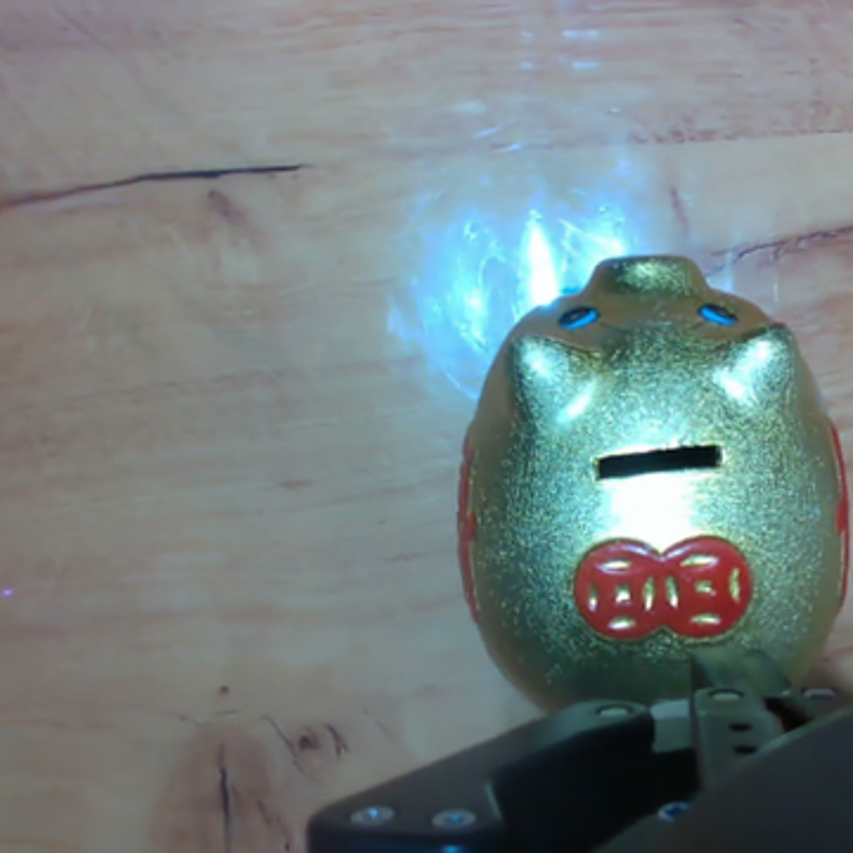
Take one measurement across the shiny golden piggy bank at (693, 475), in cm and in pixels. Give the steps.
True size: about 12.0 cm
Opposite edges: (460, 491), (841, 465)
Size in pixels = sqrt((841 - 460)^2 + (491 - 465)^2) = 382 px
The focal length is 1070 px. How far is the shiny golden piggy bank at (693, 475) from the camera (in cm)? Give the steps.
Distance = focal length * true size / size in pixels = 1070 * 12.0 / 382 = 33.6 cm
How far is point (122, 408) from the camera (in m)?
0.43
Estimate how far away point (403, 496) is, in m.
0.43
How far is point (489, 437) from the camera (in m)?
0.34
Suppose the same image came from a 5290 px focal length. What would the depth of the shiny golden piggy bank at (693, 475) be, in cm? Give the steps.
Distance = focal length * true size / size in pixels = 5290 * 12.0 / 382 = 166.2 cm
